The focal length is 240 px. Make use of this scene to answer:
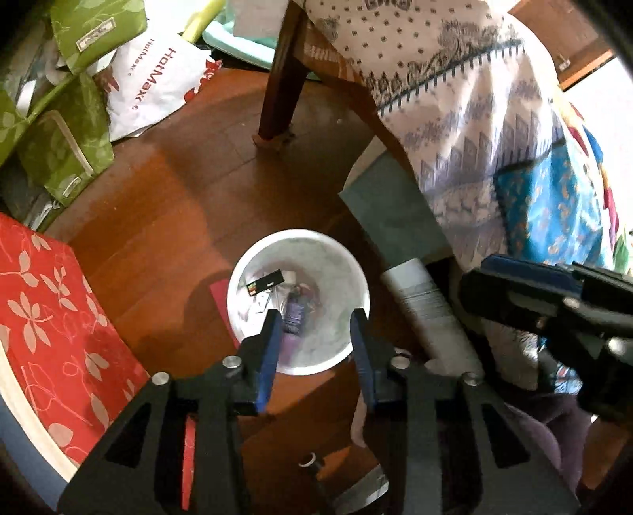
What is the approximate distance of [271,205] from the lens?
0.52 metres

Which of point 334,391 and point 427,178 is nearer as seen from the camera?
point 427,178

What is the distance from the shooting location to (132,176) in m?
0.42

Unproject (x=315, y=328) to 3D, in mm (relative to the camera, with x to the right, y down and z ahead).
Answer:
(-2, 128, 415)

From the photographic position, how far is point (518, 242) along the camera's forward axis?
0.602ft

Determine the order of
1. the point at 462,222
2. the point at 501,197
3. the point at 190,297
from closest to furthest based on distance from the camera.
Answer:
the point at 501,197, the point at 462,222, the point at 190,297

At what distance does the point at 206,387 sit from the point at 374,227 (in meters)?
0.51

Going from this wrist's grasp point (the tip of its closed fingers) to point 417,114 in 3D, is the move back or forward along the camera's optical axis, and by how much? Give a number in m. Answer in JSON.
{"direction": "forward", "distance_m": 0.046}

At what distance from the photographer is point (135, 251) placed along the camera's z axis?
40.3 centimetres

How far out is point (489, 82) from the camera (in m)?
0.13

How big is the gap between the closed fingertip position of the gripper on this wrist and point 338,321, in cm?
25.0

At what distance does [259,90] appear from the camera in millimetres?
571

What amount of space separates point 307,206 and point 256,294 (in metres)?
0.23

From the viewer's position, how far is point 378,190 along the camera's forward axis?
18.39 inches

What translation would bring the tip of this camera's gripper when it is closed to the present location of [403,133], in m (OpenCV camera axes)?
(0.081, -0.149, 0.067)

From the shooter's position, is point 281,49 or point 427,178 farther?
point 281,49

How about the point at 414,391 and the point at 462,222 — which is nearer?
the point at 414,391

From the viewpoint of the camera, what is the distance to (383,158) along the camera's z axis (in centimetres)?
40.8

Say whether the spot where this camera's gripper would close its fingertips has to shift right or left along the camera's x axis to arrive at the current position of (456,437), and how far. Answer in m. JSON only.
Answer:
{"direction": "right", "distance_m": 0.041}

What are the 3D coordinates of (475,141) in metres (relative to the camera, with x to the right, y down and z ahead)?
(0.142, -0.102, 0.166)

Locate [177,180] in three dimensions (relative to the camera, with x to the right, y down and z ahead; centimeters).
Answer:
(-31.1, -16.6, 45.8)

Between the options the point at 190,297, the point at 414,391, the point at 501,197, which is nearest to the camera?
the point at 414,391

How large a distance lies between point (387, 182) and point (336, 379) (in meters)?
0.42

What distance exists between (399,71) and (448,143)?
8.7 cm

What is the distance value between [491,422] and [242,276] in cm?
29.4

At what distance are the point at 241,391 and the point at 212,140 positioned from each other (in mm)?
585

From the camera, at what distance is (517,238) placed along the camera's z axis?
18.3 cm
